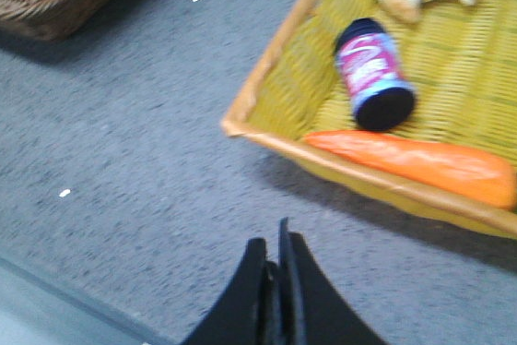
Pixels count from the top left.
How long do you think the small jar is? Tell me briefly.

Roughly 9.0cm at its longest.

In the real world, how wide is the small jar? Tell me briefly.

Roughly 4.0cm.

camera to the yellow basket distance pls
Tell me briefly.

34.1cm, roughly.

